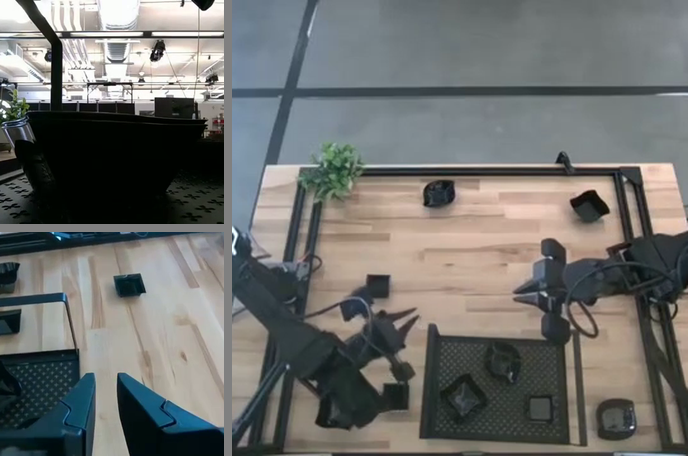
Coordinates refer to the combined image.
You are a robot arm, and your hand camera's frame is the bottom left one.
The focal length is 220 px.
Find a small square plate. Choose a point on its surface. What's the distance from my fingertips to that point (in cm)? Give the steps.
Where the fingertips would meet: at (111, 385), depth ≈ 10.9 cm
Small square plate: at (129, 284), depth ≈ 48.8 cm
Ahead = object depth − fingertip depth = 48.8 − 10.9 = 37.9 cm
Right of the fingertips ≈ 7.7 cm
Down from the fingertips ≈ -16.0 cm
Straight-line distance = √(ahead² + right² + down²) = √(37.9² + 7.7² + (-16.0)²) = 41.9 cm
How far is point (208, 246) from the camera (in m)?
0.560
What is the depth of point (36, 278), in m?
0.540
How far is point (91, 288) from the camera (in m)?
0.506
